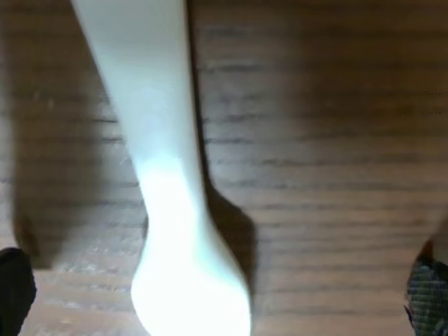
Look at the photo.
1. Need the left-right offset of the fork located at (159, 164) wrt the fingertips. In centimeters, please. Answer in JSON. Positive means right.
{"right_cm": -1.1}
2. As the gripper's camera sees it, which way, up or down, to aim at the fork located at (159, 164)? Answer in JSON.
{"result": "up"}
